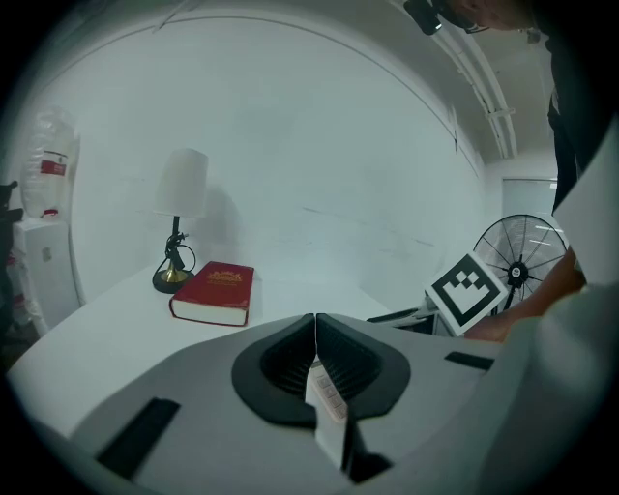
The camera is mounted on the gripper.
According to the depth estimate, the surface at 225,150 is 420 mm from the camera.
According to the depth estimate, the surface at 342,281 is 668 mm from the camera.
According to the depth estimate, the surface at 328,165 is 555 mm from the camera.
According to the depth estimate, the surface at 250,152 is 451 mm from the camera.
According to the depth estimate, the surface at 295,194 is 533 mm from the camera.
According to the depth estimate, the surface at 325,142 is 534 mm from the camera.
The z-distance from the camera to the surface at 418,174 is 739 mm.
